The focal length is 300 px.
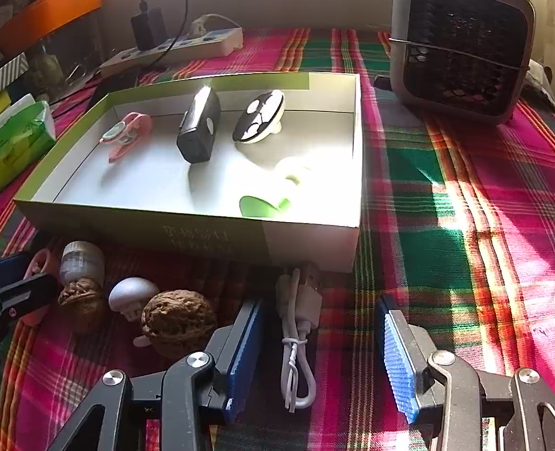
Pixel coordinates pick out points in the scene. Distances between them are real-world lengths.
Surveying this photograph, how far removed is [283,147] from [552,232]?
0.641ft

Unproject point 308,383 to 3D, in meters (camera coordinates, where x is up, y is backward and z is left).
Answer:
(-0.062, -0.104, -0.011)

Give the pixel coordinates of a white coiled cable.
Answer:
(296, 338)

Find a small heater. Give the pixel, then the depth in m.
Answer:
(462, 45), 0.160 m

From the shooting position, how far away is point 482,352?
10.0cm

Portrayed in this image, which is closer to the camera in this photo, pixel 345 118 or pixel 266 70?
pixel 345 118

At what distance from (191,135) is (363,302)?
0.475 ft

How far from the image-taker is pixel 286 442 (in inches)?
3.62

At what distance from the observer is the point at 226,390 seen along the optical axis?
0.236 ft

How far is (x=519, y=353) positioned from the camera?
0.094 meters

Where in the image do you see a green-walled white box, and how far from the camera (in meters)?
[175, 232], 0.135 meters

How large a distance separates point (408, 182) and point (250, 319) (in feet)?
0.422

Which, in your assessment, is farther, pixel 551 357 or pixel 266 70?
pixel 266 70

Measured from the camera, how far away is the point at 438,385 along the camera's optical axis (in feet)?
0.209

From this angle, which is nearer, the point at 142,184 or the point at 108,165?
the point at 142,184

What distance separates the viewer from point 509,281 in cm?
11.7

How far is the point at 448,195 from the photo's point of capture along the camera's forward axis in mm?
159

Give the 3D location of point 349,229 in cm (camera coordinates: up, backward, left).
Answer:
(-0.2, -11.0, -2.7)

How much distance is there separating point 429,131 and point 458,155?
34 millimetres

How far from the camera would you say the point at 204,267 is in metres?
0.147
